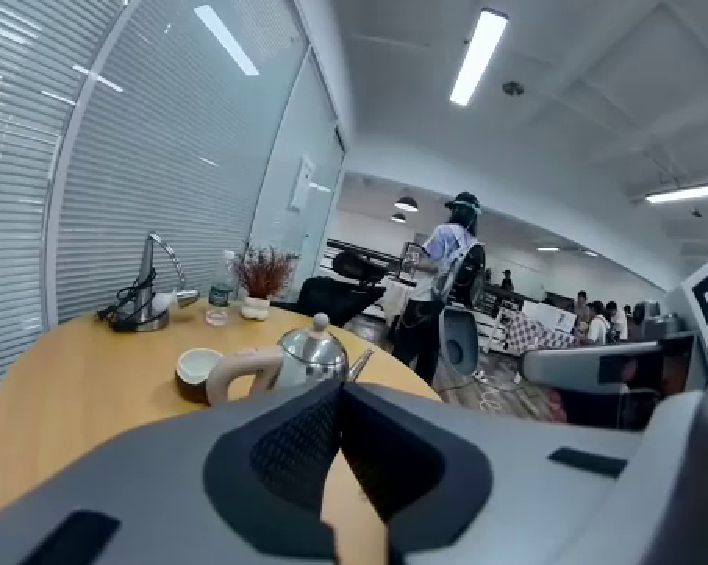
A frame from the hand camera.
What's nearer the camera in this picture, the spot at pixel <354, 217> or the spot at pixel <274, 292>? Answer: spot at pixel <274, 292>
camera to the spot at pixel <358, 77> distance pls
Report lengths in meters. Round it. Answer: 2.4
Identify whichever of the spot at pixel <266, 147> and the spot at pixel <525, 119> lies farther from the camera. Answer: spot at pixel <525, 119>
What's nearer the camera in this picture, the spot at pixel <147, 103> or the spot at pixel <310, 105>? Answer: spot at pixel <147, 103>
I want to know how far the spot at pixel <354, 217> is from the spot at pixel <266, 147>. Report lengths in meters. Round it. Answer: 3.5
